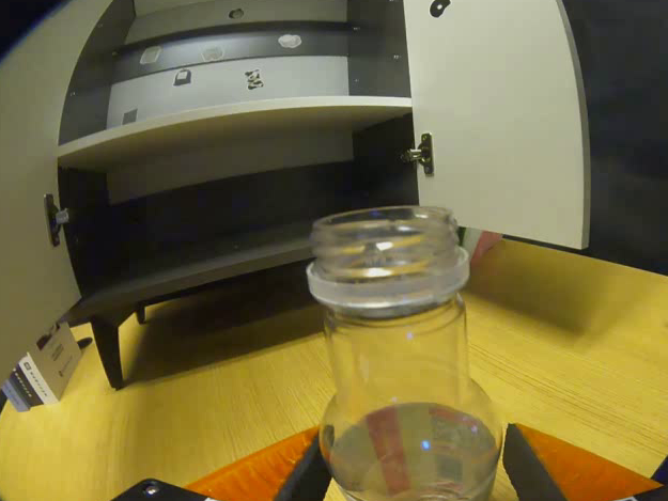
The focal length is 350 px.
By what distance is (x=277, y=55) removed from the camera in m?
0.59

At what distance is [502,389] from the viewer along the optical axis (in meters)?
0.25

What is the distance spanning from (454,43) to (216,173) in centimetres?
44.9

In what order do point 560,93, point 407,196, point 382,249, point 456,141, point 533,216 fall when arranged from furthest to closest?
point 407,196, point 456,141, point 533,216, point 560,93, point 382,249

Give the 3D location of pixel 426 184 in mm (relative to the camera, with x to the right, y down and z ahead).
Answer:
(115, -99, 420)

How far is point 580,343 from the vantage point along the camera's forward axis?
277mm

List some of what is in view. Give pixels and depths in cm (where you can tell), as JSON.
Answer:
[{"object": "wooden desk", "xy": [186, 403], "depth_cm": 30.9}, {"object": "bottle", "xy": [407, 403]}]

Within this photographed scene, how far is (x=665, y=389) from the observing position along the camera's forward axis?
0.554 ft

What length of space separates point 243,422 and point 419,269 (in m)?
0.28

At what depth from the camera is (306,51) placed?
0.60 m

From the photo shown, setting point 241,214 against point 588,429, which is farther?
point 241,214

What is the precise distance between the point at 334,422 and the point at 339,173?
0.61 m

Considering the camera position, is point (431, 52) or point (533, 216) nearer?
point (533, 216)

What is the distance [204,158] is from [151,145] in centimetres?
16.3

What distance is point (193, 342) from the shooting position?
0.45 m

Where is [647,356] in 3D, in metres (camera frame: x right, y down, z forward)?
(0.311, 0.115, 0.220)

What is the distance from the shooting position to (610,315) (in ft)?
1.03

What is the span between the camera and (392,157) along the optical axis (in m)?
0.50
